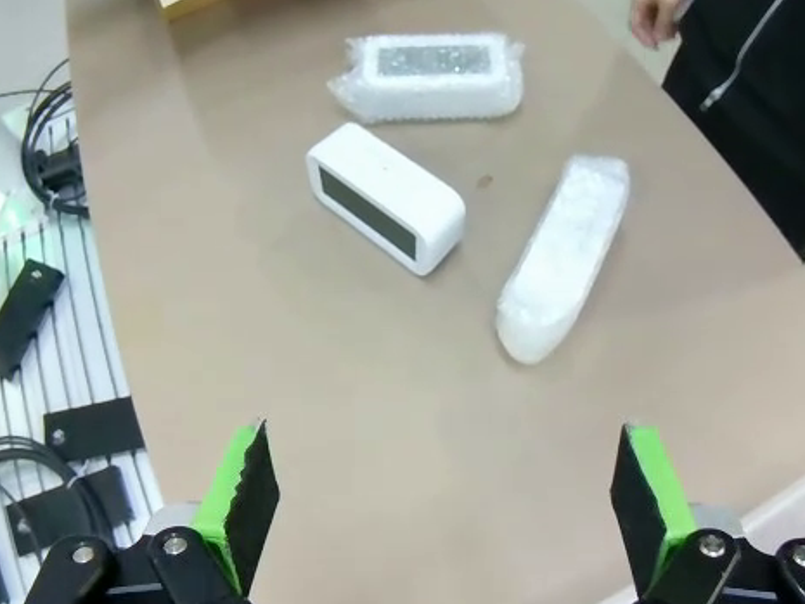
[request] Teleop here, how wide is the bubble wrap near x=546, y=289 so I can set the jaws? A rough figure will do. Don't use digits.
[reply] fifty-three millimetres
